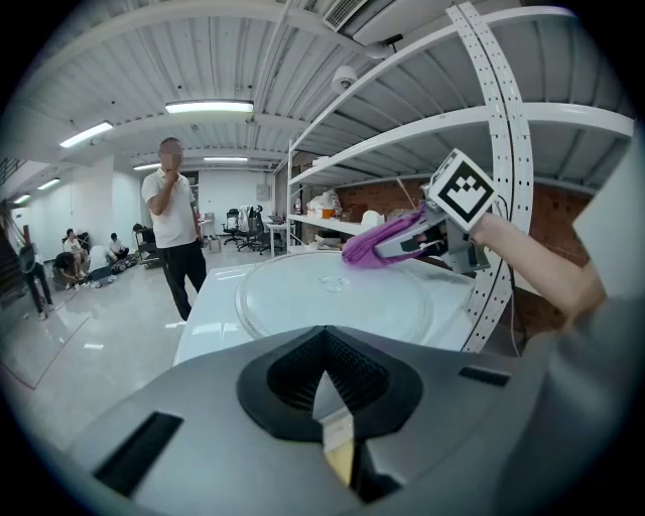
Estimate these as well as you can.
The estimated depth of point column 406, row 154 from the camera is 67.3 centimetres.
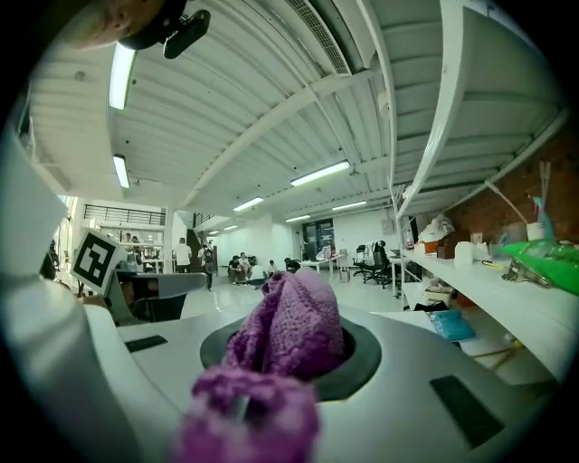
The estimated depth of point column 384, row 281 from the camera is 319.3 centimetres.
